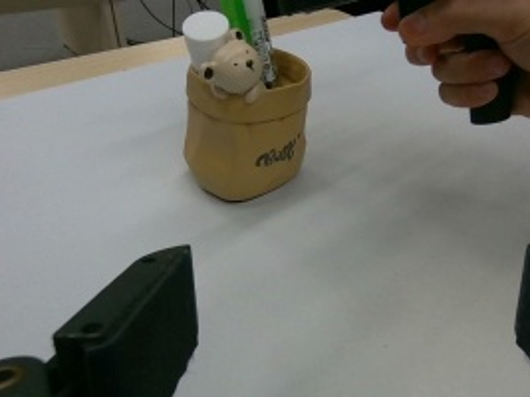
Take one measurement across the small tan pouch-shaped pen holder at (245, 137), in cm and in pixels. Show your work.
Real size: about 7.5 cm
Opposite edges: (187, 125), (304, 125)
Size in the image = 304 - 187 = 117 px
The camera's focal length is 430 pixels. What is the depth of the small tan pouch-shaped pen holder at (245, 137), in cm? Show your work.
Distance = focal length * real size / size in the image = 430 * 7.5 / 117 = 27.6 cm
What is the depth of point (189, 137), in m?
0.279
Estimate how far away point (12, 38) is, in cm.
192.6
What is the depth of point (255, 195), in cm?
29.0
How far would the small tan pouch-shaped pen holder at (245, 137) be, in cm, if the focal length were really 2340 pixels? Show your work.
Distance = focal length * real size / size in the image = 2340 * 7.5 / 117 = 150.0 cm
